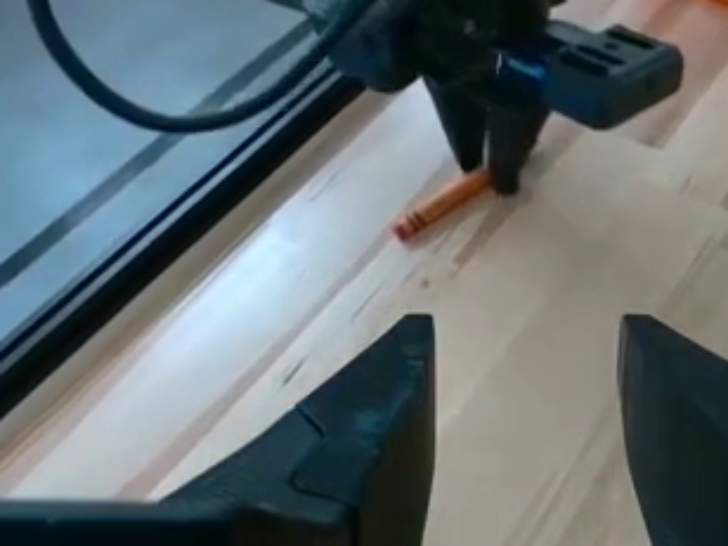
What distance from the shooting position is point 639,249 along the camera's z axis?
339mm

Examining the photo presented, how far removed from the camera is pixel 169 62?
2321 mm

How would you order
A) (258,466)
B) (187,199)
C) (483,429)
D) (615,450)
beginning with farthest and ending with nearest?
(187,199), (483,429), (615,450), (258,466)

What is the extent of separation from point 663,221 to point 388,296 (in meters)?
0.134

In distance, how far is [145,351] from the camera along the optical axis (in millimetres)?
389

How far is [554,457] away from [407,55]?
0.541ft

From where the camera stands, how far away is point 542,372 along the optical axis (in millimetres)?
317

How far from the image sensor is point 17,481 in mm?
362

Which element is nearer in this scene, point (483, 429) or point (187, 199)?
point (483, 429)

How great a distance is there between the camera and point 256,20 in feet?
7.712

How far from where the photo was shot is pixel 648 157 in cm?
37.2

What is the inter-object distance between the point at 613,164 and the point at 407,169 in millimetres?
111

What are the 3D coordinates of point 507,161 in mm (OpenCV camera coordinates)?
(70, -54, 366)

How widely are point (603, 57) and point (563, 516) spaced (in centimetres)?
17.9

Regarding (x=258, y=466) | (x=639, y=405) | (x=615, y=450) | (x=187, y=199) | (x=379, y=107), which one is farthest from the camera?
(x=379, y=107)

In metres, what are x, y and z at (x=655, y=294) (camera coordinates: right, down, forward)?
(0.128, 0.010, 0.322)

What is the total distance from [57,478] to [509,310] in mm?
209

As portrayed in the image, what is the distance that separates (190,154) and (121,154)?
213 millimetres

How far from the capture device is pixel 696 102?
38.7 cm

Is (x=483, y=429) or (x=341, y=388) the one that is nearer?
(x=341, y=388)

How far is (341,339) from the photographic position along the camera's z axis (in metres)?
0.359

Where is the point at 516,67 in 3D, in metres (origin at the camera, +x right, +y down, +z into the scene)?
(0.064, -0.087, 0.313)
